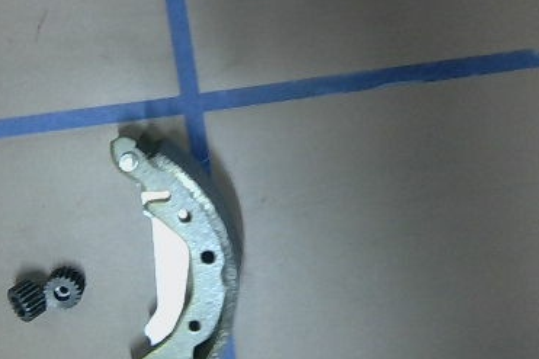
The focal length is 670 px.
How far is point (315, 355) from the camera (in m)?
0.396
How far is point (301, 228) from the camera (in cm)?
37.3
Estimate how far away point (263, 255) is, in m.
0.378
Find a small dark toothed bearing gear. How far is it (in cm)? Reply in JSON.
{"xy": [28, 298], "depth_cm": 37.3}
